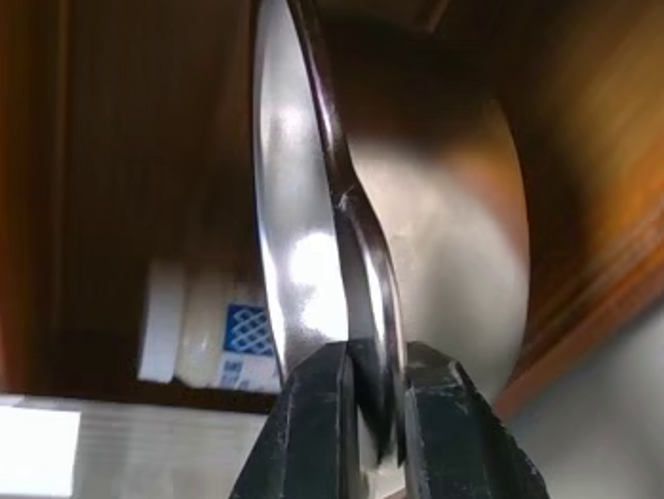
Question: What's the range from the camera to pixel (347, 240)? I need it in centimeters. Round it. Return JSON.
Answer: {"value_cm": 11}

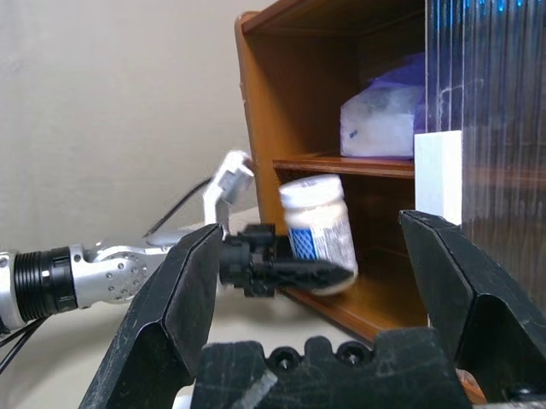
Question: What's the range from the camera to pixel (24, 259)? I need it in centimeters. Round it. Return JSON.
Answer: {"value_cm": 26}

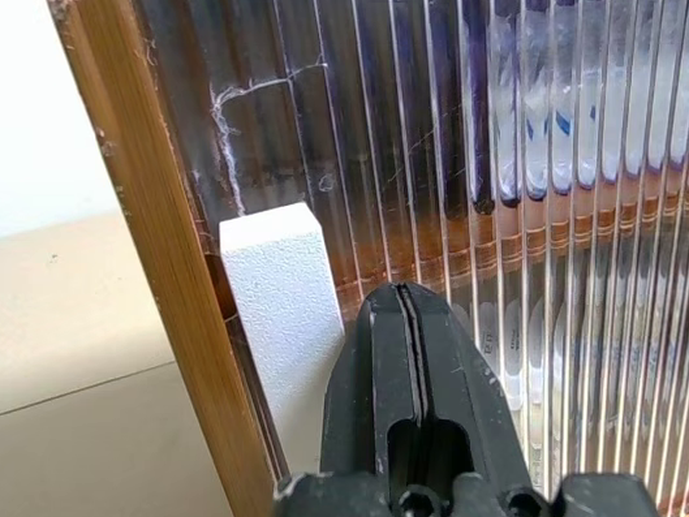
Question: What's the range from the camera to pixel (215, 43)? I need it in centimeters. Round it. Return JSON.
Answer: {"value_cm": 9}

